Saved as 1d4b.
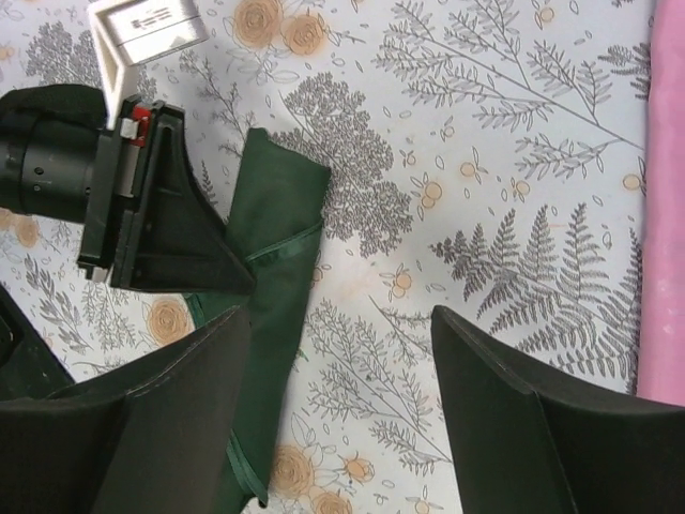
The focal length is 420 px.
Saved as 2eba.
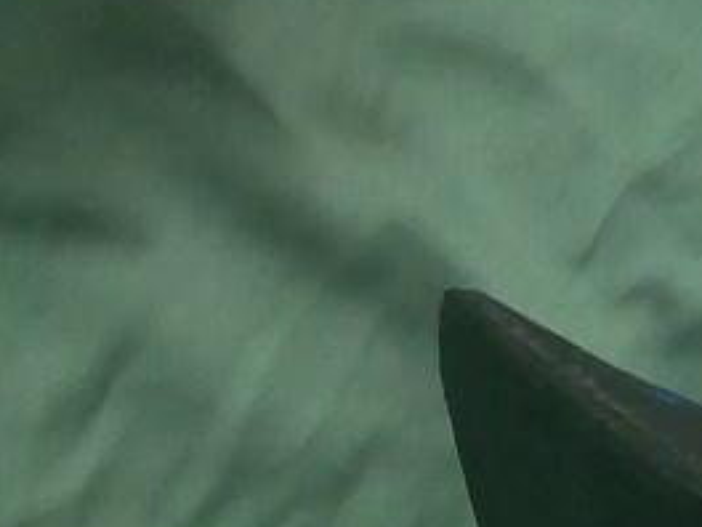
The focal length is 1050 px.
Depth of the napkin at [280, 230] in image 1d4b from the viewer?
That's 27.3 centimetres.
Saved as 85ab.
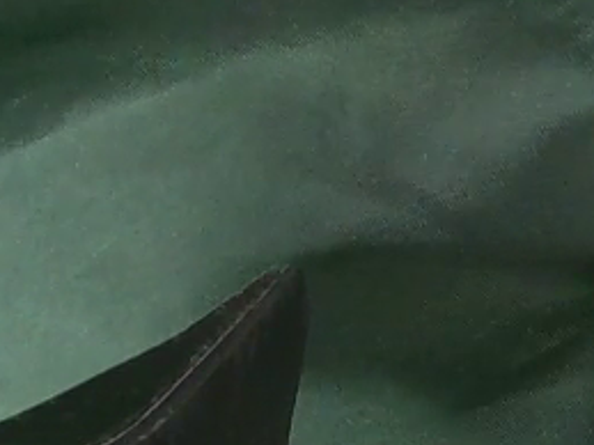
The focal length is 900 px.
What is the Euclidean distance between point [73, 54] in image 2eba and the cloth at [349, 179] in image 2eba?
5.7 centimetres
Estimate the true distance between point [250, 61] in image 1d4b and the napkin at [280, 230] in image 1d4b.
13.0 centimetres or so.
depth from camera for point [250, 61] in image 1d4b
The camera is 30.1 centimetres from point [250, 61] in image 1d4b.
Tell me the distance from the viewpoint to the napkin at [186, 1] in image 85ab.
15.5 centimetres or so.
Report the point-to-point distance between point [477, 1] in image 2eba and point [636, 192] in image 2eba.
It's about 6.3 centimetres.
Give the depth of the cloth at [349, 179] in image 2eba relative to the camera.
Roughly 18.4 centimetres.
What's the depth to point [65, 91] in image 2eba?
Maybe 14.9 centimetres.
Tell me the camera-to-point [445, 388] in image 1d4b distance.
About 12.7 centimetres.
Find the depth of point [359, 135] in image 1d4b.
Approximately 27.8 centimetres.
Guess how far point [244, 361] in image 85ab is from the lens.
Depth: 11.5 centimetres.
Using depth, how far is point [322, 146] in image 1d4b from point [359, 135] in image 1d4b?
Approximately 2.6 centimetres.
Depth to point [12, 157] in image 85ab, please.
Depth: 17.6 centimetres.
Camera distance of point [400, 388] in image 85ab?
Estimated at 16.6 centimetres.
